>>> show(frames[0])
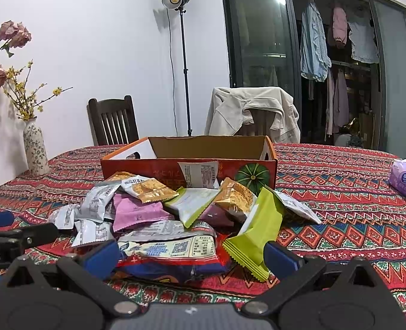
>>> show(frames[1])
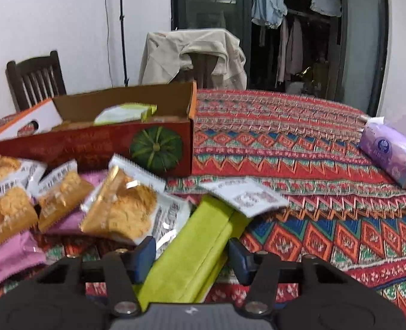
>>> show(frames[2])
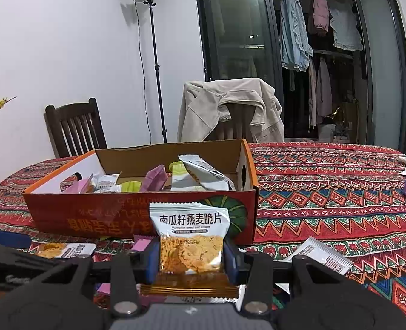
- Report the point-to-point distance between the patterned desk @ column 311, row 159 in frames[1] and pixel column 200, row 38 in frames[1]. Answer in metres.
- Looks like 0.99 m.
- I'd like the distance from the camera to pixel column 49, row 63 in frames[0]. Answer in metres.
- That's 0.71 m.
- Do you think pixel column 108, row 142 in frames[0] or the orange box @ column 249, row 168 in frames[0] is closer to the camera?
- The orange box @ column 249, row 168 in frames[0] is closer.
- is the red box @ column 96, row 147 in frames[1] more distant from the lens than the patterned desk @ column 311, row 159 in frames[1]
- no
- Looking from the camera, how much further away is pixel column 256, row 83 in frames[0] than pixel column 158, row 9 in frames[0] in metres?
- Estimated 0.38 m.
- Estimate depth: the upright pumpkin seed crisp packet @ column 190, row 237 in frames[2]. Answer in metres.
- Roughly 0.13 m.
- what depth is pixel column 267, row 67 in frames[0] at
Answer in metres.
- Maybe 1.99 m.
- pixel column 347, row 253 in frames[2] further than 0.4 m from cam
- no
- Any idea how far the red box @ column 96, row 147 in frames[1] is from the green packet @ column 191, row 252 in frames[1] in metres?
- I get 0.17 m.
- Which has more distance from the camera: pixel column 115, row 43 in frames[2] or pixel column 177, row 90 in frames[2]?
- That's pixel column 177, row 90 in frames[2].
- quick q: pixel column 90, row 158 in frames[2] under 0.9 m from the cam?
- yes
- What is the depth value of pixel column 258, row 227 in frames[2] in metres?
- It's 0.26 m away.
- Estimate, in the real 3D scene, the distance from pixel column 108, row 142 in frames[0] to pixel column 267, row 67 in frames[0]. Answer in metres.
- About 1.67 m.
